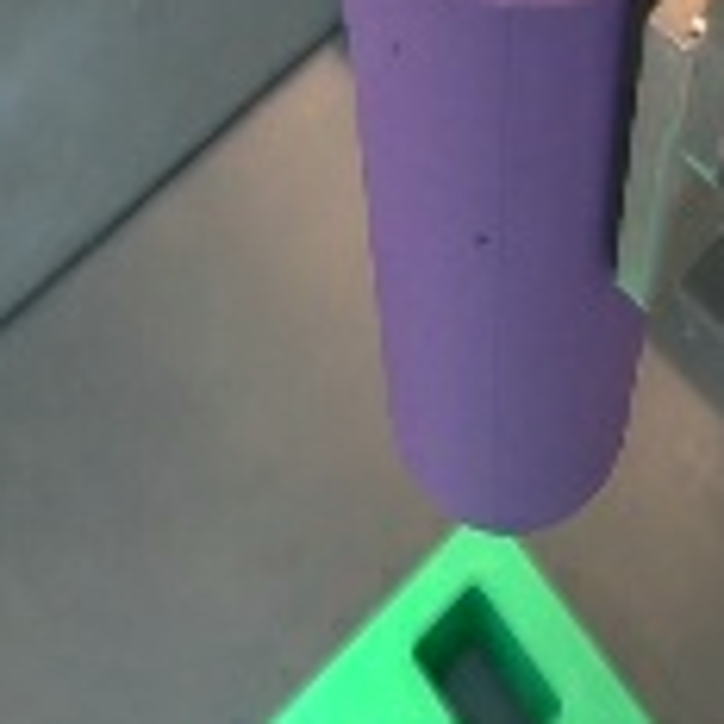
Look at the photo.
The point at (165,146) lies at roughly 555 millimetres from the camera.
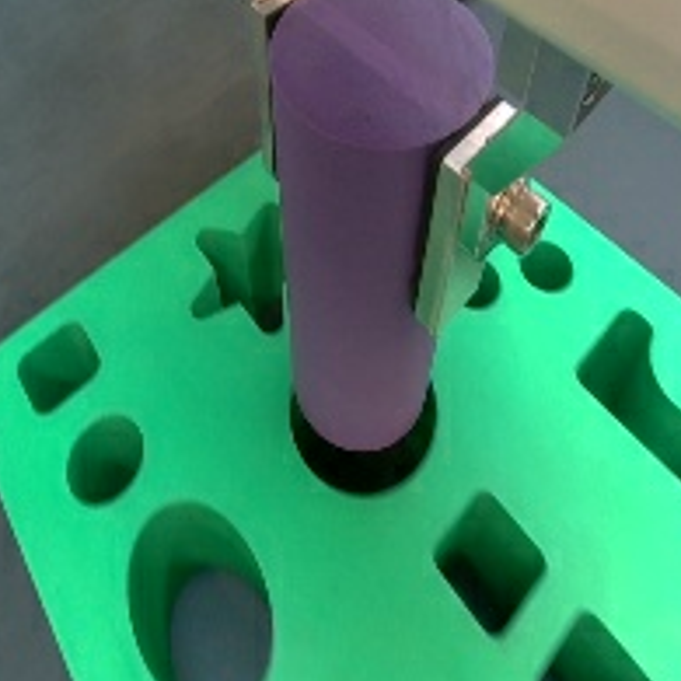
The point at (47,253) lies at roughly 263 millimetres from the camera.
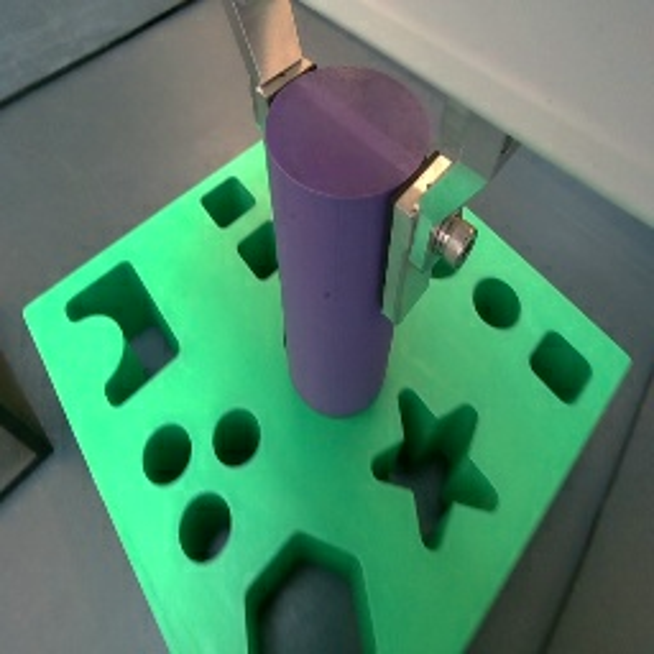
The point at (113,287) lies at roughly 229 millimetres from the camera.
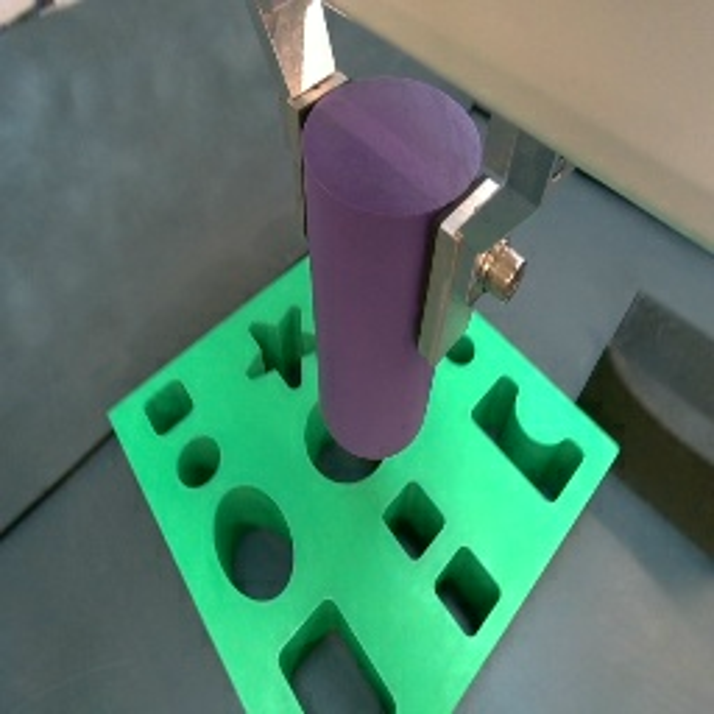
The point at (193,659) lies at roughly 257 millimetres from the camera.
